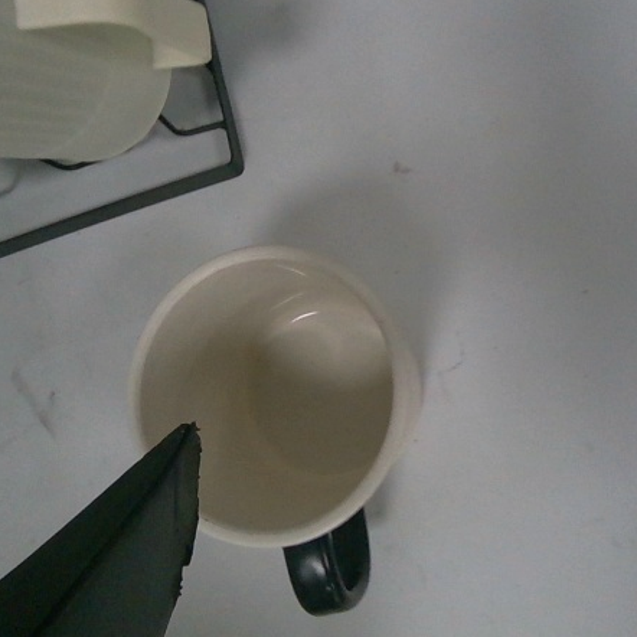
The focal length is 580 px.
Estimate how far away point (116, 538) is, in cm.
7.2
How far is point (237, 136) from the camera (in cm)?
28.4
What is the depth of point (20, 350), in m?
0.292
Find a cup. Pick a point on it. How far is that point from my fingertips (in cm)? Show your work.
Where the fingertips would meet: pixel (409, 427), depth ≈ 10.0 cm
Cup: pixel (274, 391), depth ≈ 26.6 cm
Forward = object depth - fingertip depth = 26.6 - 10.0 = 16.6 cm
Right of the fingertips ≈ -4.9 cm
Down from the fingertips ≈ 2.1 cm
Straight-line distance = √(forward² + right² + down²) = √(16.6² + (-4.9)² + 2.1²) = 17.4 cm
